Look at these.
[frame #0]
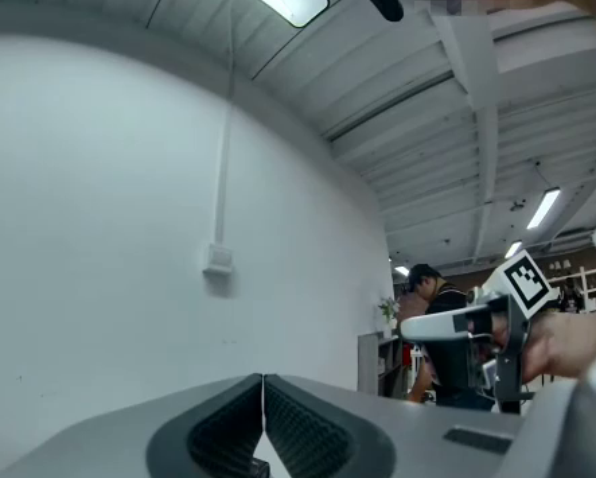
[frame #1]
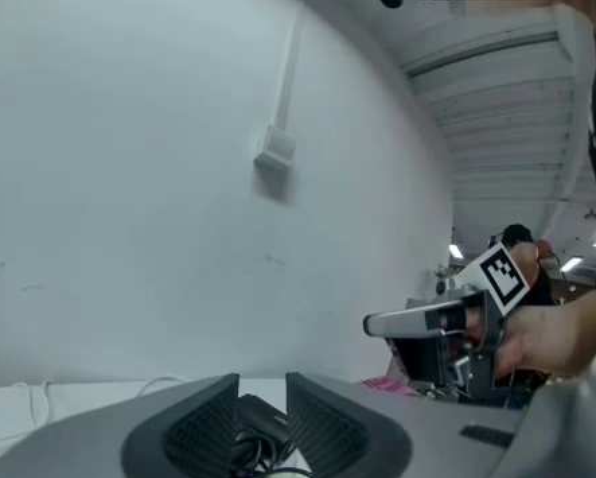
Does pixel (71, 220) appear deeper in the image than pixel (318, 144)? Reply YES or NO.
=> NO
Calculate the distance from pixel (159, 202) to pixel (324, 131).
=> Roughly 1.7 ft.
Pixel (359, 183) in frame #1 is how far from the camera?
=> Somewhere near 2.5 ft.
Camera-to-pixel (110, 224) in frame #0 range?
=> Around 1.3 ft.
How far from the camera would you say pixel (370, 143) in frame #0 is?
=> About 5.1 ft.
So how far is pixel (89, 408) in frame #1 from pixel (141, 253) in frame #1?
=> Best guess: 1.0 ft.
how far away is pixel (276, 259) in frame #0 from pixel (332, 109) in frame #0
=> That's roughly 4.3 ft.
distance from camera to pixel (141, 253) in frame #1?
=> Pixel (141, 253) in frame #1 sits about 1.0 ft away.
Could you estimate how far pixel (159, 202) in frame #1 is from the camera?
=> It's 1.1 ft away.
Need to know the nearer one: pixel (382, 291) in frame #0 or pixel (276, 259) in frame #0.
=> Pixel (276, 259) in frame #0 is in front.
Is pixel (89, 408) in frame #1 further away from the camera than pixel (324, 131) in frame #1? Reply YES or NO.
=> NO
